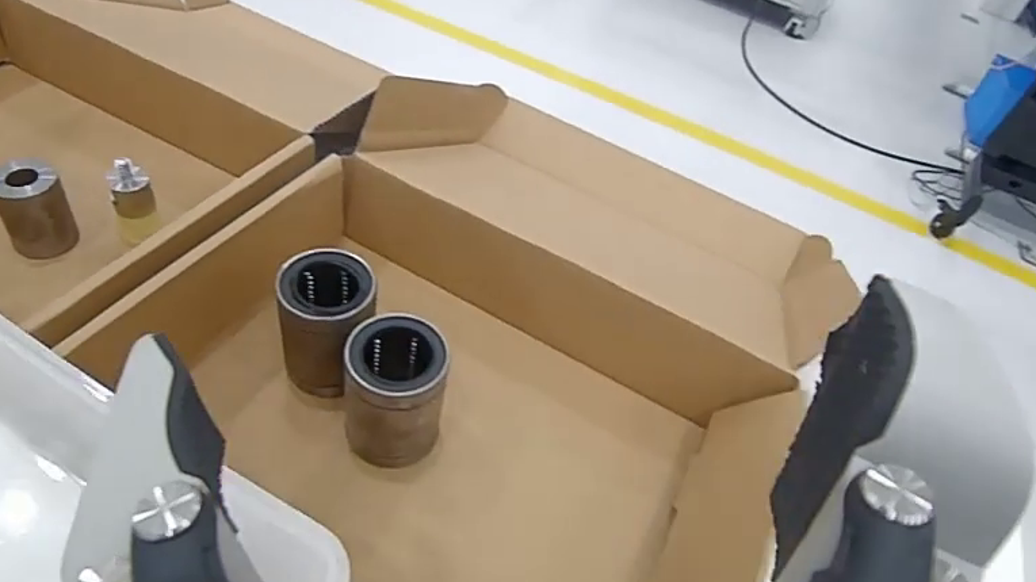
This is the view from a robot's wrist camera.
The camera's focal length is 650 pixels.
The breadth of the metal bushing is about 3.8 cm.
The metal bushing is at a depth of 38.3 cm.
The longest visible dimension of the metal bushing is 6.2 cm.
